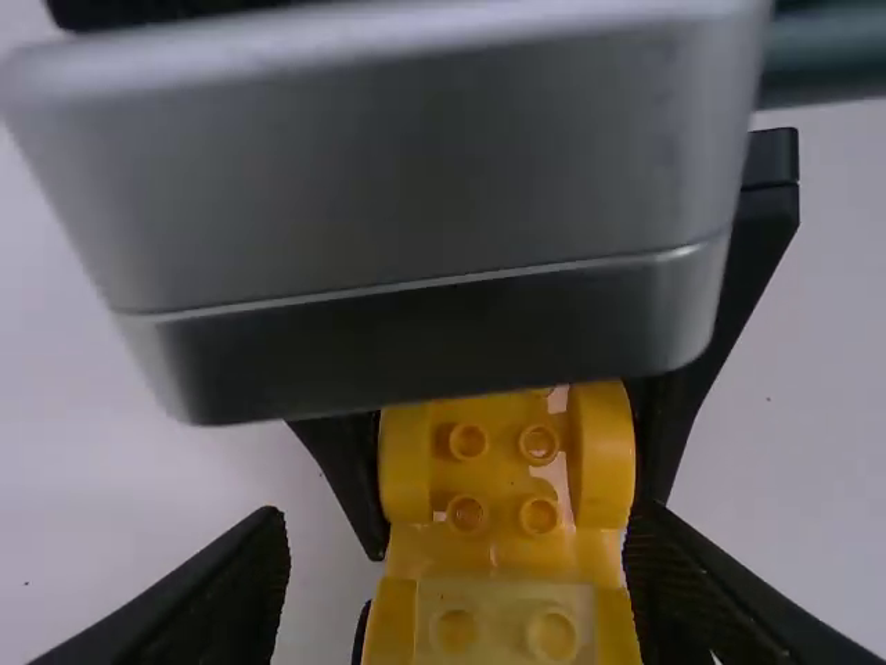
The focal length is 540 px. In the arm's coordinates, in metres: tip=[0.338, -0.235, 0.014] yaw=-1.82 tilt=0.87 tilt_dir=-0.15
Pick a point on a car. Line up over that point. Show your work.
Car: pixel (500, 549)
Going straight down, the gripper lands at: (468, 540)
Offset right in the image ≈ 0.007 m
Offset up in the image ≈ -0.001 m
Image right, in the arm's axes = (cos(yaw), sin(yaw)) = (cos(-1.82), sin(-1.82)) = (-0.247, -0.969)
Image up, in the arm's axes = (-sin(yaw), cos(yaw)) = (0.969, -0.247)
Move = offset right · image right + offset up · image up = 0.007 · (-0.247, -0.969) + (-0.001) · (0.969, -0.247) = (-0.003, -0.007) m
New position = tip + move = (0.338, -0.235) + (-0.003, -0.007) = (0.335, -0.242) m
Length of the move = √((-0.003)² + (-0.007)²) = 0.008 m
Lined up to begin with (within 0.02 m)? 0.008 < 0.02, so yes
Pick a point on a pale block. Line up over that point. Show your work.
Pale block: pixel (505, 624)
Going straight down, the gripper lands at: (468, 540)
Offset right in the image ≈ 0.008 m
Offset up in the image ≈ -0.015 m
Image right, in the arm's axes = (cos(yaw), sin(yaw)) = (cos(-1.82), sin(-1.82)) = (-0.247, -0.969)
Image up, in the arm's axes = (-sin(yaw), cos(yaw)) = (0.969, -0.247)
Move = offset right · image right + offset up · image up = 0.008 · (-0.247, -0.969) + (-0.015) · (0.969, -0.247) = (-0.017, -0.004) m
New position = tip + move = (0.338, -0.235) + (-0.017, -0.004) = (0.321, -0.239) m
Length of the move = √((-0.017)² + (-0.004)²) = 0.017 m
Lined up to begin with (within 0.02 m)? 0.017 < 0.02, so yes
